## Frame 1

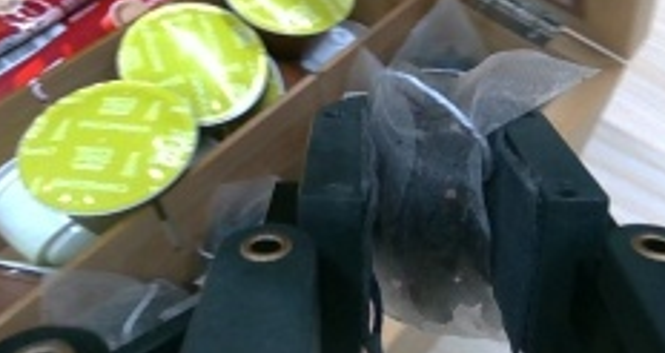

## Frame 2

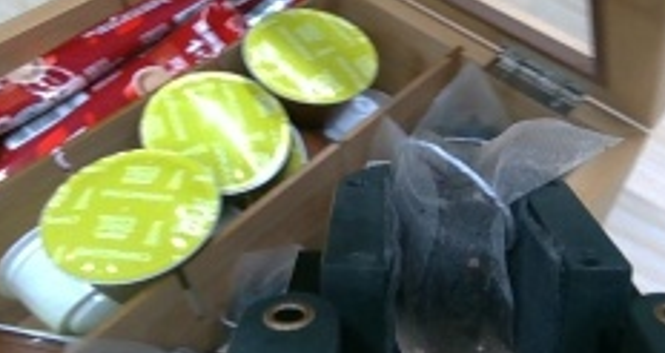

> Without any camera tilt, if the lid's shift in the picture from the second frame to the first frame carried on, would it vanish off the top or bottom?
Top.
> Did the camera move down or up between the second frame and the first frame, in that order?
Down.
